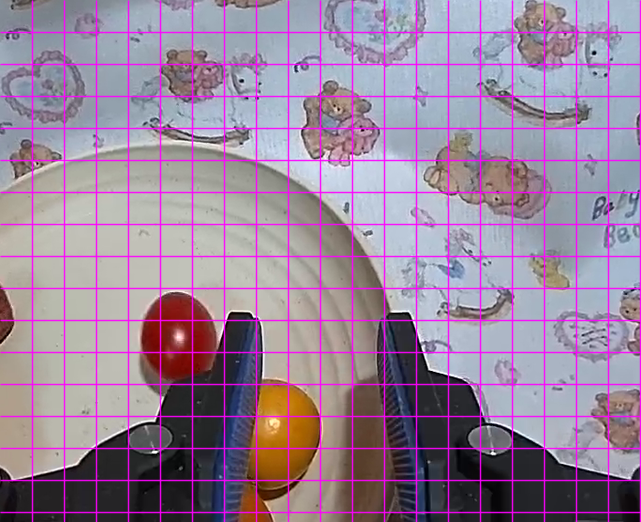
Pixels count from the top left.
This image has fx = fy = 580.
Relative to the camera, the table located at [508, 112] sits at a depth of 7.7 inches.
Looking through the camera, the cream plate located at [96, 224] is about 8.2 inches away.
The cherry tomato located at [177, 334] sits 6.2 inches from the camera.
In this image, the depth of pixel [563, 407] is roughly 6.4 inches.
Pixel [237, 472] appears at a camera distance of 3.5 inches.
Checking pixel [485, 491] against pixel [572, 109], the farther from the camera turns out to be pixel [572, 109].
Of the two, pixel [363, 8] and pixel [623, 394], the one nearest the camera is pixel [623, 394].
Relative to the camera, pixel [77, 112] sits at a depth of 8.3 inches.
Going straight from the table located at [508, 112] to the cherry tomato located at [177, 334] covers 5.4 inches.
